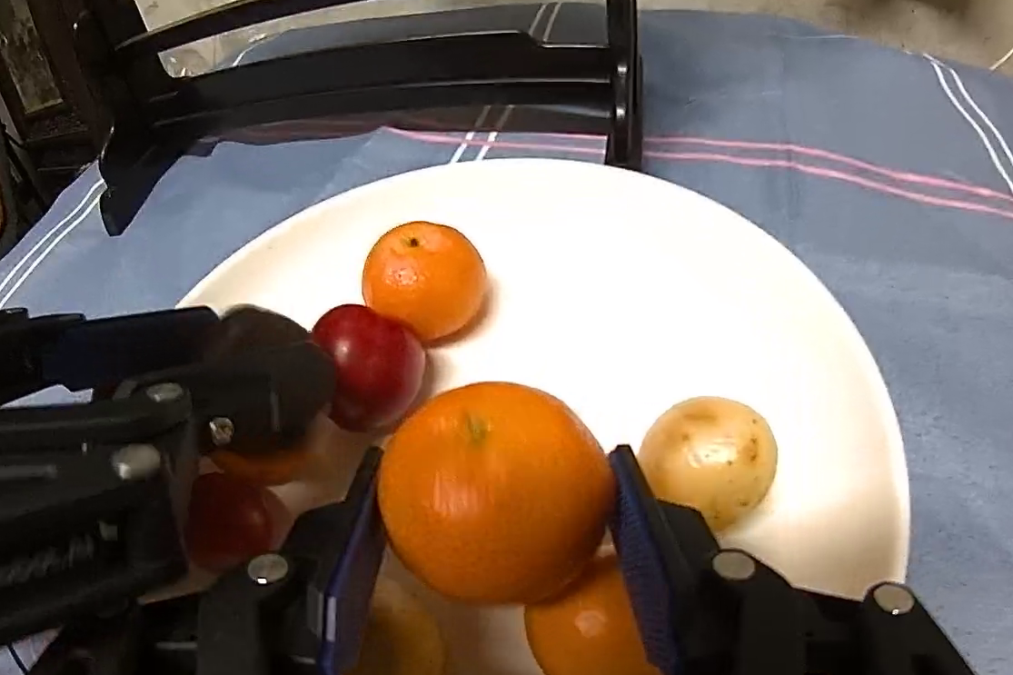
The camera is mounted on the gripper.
- What would you say the width of the big orange @ (496, 491) is in centimetres? Number only.
= 4.3
